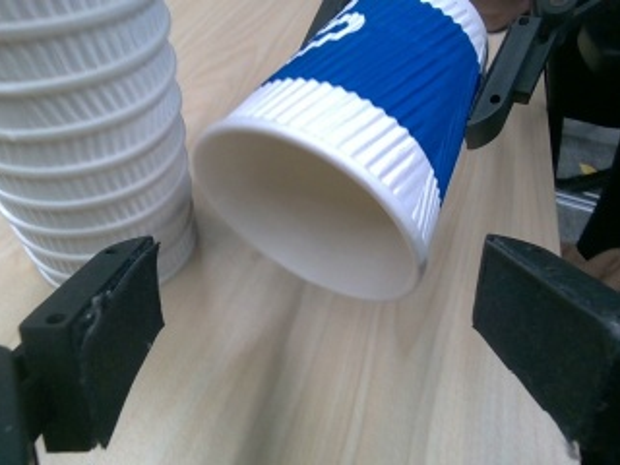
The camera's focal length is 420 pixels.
From the camera, the surface at (227, 330) is more distant than the surface at (524, 57) by 42 mm.
The distance from the camera to the surface at (47, 413) comes out to 63 mm.
Between the surface at (47, 413) and the surface at (179, 272), the distance is 140 mm.
Of the surface at (473, 225) and the surface at (297, 293), the more distant from the viewpoint is the surface at (473, 225).
